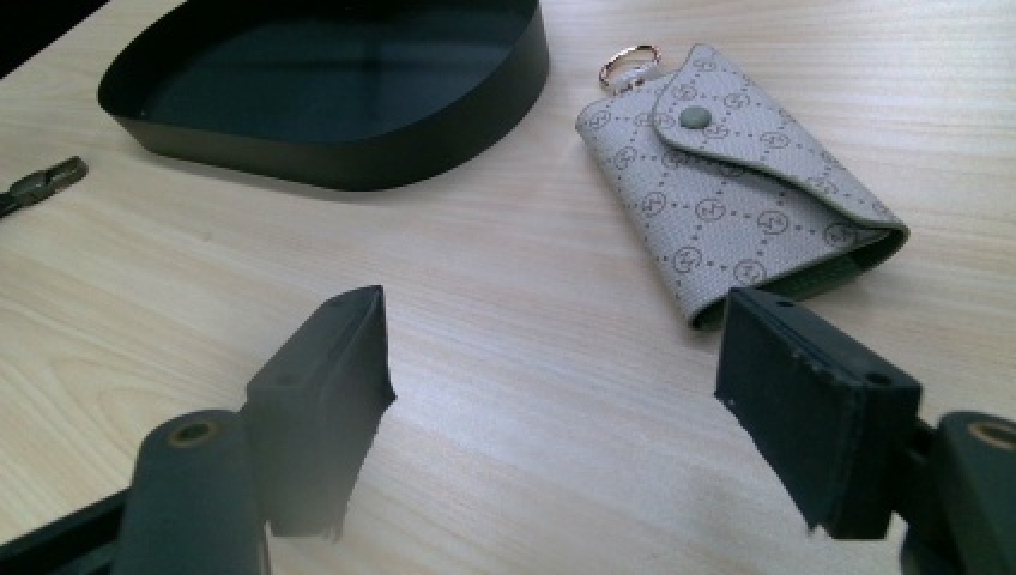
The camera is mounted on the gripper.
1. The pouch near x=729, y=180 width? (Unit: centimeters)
6.1 cm, roughly.
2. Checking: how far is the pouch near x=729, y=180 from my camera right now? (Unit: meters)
Around 0.163 m.
